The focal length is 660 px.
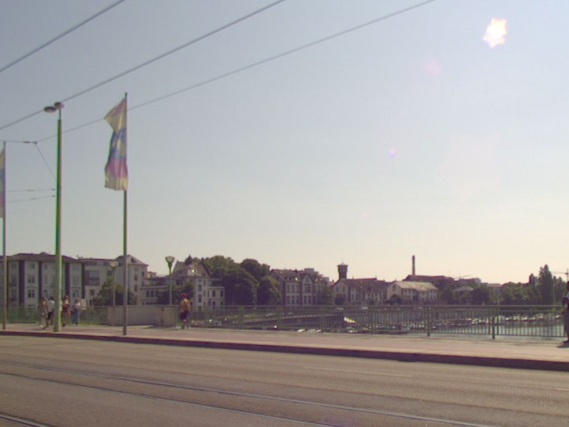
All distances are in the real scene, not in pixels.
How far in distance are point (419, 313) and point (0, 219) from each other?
24.6m

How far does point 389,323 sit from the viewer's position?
23.6m

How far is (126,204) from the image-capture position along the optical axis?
28175 mm

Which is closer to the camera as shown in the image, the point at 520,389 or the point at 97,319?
the point at 520,389

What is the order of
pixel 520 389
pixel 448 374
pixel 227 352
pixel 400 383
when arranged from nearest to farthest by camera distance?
1. pixel 520 389
2. pixel 400 383
3. pixel 448 374
4. pixel 227 352

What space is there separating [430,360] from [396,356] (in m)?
1.03

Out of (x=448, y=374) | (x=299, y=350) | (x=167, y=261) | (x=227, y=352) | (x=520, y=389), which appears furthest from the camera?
(x=167, y=261)

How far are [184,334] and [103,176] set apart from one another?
24.0ft

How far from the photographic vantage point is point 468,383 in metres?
11.6

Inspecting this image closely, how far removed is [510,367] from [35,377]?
10.1 m

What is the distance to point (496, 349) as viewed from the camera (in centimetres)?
1704

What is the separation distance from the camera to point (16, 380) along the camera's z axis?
12.1 m

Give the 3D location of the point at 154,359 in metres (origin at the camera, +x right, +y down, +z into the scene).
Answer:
(-3.53, 3.88, 17.88)

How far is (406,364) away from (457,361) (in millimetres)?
1329

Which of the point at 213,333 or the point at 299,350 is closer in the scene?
the point at 299,350

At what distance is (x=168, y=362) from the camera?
55.2 ft

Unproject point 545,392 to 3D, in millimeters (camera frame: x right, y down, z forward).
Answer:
(4196, 2784, 10104)

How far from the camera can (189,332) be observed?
30.1 m

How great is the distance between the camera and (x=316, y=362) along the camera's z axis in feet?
54.2

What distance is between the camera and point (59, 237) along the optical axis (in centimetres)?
3234

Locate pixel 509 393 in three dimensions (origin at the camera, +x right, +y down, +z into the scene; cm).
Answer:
(361, 280, 1012)

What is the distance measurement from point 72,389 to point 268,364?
642 cm

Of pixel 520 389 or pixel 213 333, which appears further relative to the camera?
pixel 213 333
